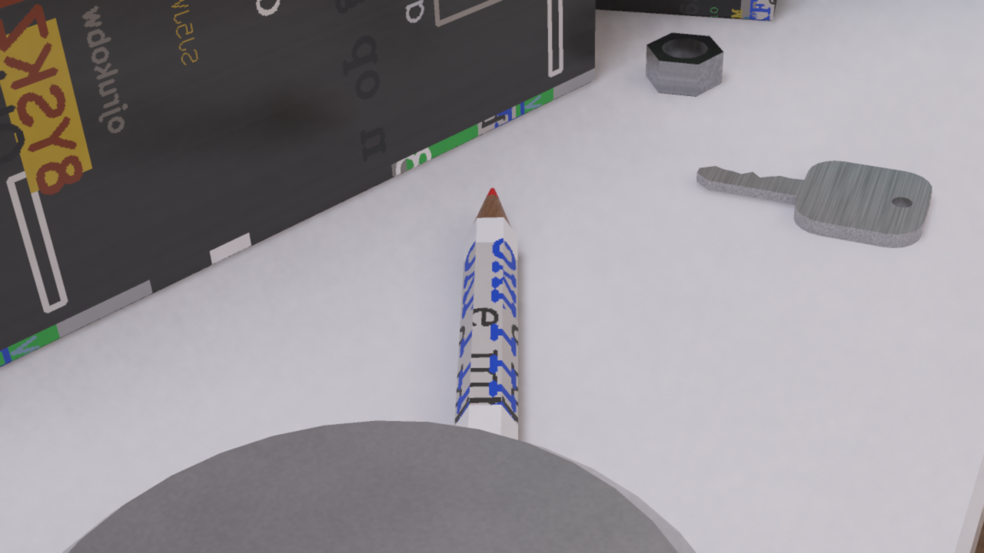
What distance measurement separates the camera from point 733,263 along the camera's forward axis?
0.257 meters

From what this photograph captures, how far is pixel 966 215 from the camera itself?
26.8cm

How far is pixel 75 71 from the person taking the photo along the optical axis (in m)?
0.225

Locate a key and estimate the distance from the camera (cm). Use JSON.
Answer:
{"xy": [840, 200], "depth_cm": 26.8}

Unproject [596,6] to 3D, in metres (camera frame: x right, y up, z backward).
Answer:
(0.028, 0.072, -0.356)

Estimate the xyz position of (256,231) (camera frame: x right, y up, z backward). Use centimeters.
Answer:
(-4.7, 0.9, -26.7)

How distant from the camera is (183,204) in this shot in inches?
9.91

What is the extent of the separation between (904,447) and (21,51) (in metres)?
0.157

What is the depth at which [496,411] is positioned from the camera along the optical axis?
0.209 meters

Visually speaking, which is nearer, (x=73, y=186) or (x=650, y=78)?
(x=73, y=186)

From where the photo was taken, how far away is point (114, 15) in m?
0.226

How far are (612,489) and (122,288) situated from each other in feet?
0.414

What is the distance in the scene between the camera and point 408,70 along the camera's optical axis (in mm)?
278

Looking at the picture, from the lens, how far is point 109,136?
23.4cm

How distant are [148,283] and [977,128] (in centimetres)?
18.2

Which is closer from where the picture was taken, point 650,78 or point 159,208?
point 159,208

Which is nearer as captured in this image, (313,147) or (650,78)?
(313,147)

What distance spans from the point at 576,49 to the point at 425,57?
47 mm
